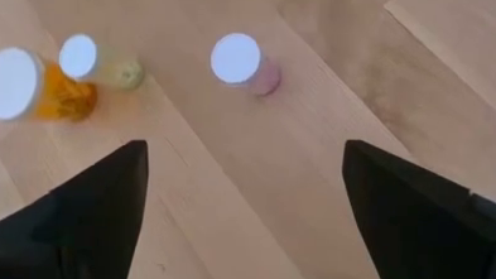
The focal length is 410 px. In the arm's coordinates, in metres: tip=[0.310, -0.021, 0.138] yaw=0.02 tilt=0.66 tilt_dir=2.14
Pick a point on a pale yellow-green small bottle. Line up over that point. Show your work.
Pale yellow-green small bottle: pixel (92, 62)
Spot straight below the gripper: (322, 163)
Gap right in the picture ≈ -0.117 m
Gap up in the picture ≈ 0.057 m
Picture right, in the arm's axes = (cos(yaw), sin(yaw)) = (cos(0.02), sin(0.02)) = (1.000, 0.020)
Picture up, in the arm's axes = (-sin(yaw), cos(yaw)) = (-0.020, 1.000)
Move = gap right · picture right + gap up · picture up = -0.117 · (1.000, 0.020) + 0.057 · (-0.020, 1.000) = (-0.118, 0.055) m
Target = tip + move = (0.310, -0.021) + (-0.118, 0.055) = (0.192, 0.034) m
Length of the move = √((-0.118)² + 0.055²) = 0.130 m
Lined up before the move (within 0.02 m)? 0.130 ≥ 0.02, so no
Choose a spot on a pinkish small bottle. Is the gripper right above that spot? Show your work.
Pinkish small bottle: pixel (244, 66)
Spot straight below the gripper: (322, 163)
Gap right in the picture ≈ -0.028 m
Gap up in the picture ≈ 0.048 m
Picture right, in the arm's axes = (cos(yaw), sin(yaw)) = (cos(0.02), sin(0.02)) = (1.000, 0.020)
Picture up, in the arm's axes = (-sin(yaw), cos(yaw)) = (-0.020, 1.000)
Move = gap right · picture right + gap up · picture up = -0.028 · (1.000, 0.020) + 0.048 · (-0.020, 1.000) = (-0.029, 0.047) m
Target = tip + move = (0.310, -0.021) + (-0.029, 0.047) = (0.281, 0.026) m
Length of the move = √((-0.029)² + 0.047²) = 0.055 m
Lined up (within 0.02 m)? 0.055 ≥ 0.02, so no
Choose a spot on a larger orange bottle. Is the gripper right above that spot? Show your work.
Larger orange bottle: pixel (28, 90)
Spot straight below the gripper: (322, 163)
Gap right in the picture ≈ -0.157 m
Gap up in the picture ≈ 0.042 m
Picture right, in the arm's axes = (cos(yaw), sin(yaw)) = (cos(0.02), sin(0.02)) = (1.000, 0.020)
Picture up, in the arm's axes = (-sin(yaw), cos(yaw)) = (-0.020, 1.000)
Move = gap right · picture right + gap up · picture up = -0.157 · (1.000, 0.020) + 0.042 · (-0.020, 1.000) = (-0.158, 0.039) m
Target = tip + move = (0.310, -0.021) + (-0.158, 0.039) = (0.152, 0.018) m
Length of the move = √((-0.158)² + 0.039²) = 0.163 m
Lined up (within 0.02 m)? 0.163 ≥ 0.02, so no
